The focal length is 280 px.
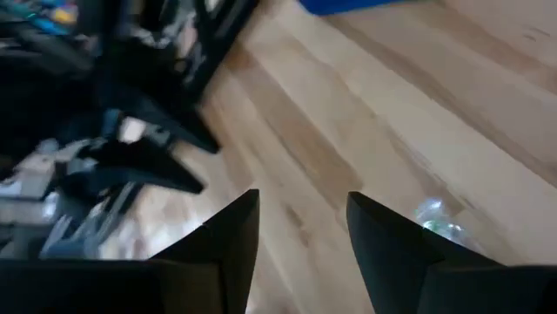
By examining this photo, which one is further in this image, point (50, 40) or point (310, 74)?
point (310, 74)

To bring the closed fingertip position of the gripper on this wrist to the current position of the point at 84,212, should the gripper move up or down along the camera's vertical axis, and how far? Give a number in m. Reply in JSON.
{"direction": "down", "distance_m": 0.023}

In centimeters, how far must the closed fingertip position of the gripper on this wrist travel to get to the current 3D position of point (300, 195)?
18.6

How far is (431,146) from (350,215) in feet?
0.49

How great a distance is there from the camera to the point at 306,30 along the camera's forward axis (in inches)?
12.87

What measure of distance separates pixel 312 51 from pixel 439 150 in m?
0.17

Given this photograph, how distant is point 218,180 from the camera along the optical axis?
391 mm

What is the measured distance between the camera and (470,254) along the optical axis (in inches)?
2.41

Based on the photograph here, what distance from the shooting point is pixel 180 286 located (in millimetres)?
41

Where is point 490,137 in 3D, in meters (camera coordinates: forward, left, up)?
(0.195, -0.147, 0.015)

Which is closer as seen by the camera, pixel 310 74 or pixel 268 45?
pixel 310 74

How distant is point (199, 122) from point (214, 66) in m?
0.28

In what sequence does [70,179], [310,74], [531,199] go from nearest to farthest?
[531,199] → [70,179] → [310,74]

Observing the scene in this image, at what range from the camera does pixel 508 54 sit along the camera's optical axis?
19.6 cm

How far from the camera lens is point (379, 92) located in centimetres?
25.5

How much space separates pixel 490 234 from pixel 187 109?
0.22m

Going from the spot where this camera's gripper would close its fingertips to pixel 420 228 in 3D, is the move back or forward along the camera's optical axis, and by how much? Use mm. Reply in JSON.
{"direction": "back", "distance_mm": 35}

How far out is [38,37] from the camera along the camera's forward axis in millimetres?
175

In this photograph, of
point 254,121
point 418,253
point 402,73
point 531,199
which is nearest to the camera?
point 418,253

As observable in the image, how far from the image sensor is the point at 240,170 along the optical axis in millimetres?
363

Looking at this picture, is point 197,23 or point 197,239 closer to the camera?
point 197,239

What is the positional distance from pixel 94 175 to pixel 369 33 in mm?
265

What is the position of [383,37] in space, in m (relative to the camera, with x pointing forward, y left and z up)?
(0.261, -0.096, 0.113)

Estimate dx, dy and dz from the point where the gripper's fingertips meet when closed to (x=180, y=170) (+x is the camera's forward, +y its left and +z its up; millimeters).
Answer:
(107, 87, 11)

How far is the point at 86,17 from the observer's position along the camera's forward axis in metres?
0.14

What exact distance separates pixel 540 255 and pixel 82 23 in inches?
11.36

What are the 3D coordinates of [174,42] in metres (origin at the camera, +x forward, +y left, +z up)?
(0.513, 0.194, 0.214)
